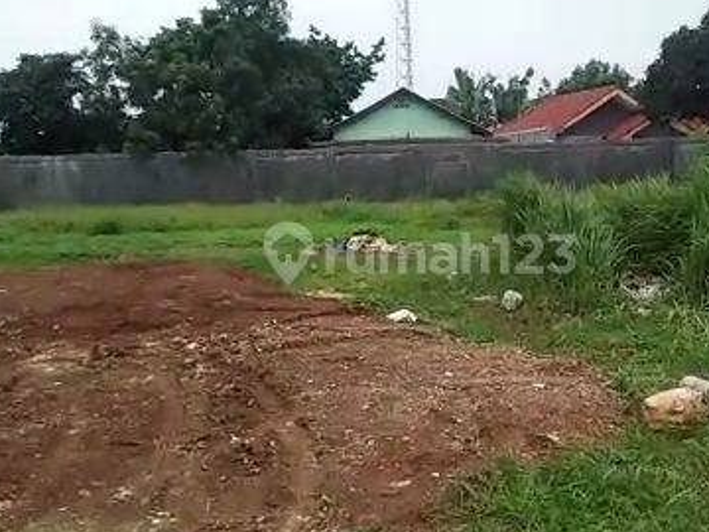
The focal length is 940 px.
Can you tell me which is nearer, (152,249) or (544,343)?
(544,343)

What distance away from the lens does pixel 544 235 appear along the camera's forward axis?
23.7ft

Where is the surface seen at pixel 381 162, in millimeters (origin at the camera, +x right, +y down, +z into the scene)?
(510, -1960, 17871)

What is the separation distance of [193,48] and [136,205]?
4.49m

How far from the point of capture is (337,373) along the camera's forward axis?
520 centimetres

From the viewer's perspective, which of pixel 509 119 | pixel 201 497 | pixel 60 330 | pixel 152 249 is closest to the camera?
pixel 201 497

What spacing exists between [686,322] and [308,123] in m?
17.8

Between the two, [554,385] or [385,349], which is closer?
[554,385]

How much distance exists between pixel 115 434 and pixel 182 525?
1180 mm

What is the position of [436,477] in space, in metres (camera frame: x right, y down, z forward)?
(0.31, 0.80, 3.58)

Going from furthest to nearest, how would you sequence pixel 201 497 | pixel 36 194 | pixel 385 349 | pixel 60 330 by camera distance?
1. pixel 36 194
2. pixel 60 330
3. pixel 385 349
4. pixel 201 497

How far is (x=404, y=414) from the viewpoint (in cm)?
433

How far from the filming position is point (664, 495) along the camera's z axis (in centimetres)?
328

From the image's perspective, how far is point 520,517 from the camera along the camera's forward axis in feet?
10.4

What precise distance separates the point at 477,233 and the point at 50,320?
442 cm

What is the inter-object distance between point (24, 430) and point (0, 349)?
6.71 feet

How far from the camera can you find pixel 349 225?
1323 centimetres

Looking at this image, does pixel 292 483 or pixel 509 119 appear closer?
pixel 292 483

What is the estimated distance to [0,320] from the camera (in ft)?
24.6

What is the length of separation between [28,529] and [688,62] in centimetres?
2621

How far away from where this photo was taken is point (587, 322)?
20.1 ft

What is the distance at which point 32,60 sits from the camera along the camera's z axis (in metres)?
24.4

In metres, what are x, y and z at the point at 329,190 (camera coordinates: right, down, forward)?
(-0.46, -1.44, 17.91)
